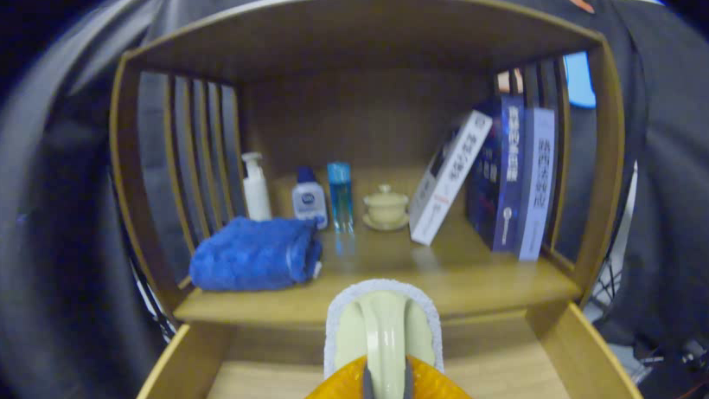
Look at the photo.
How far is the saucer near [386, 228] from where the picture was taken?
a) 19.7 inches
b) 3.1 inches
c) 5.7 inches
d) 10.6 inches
a
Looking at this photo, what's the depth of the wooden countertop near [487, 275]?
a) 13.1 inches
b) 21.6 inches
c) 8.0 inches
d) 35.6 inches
a
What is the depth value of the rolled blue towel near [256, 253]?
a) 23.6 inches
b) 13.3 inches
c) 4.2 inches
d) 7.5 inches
b
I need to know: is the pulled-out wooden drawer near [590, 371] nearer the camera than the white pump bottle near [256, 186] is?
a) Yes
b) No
a
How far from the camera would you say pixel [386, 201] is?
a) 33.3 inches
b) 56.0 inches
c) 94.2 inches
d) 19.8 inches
d
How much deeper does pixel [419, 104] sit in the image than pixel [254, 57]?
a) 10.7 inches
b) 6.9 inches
b
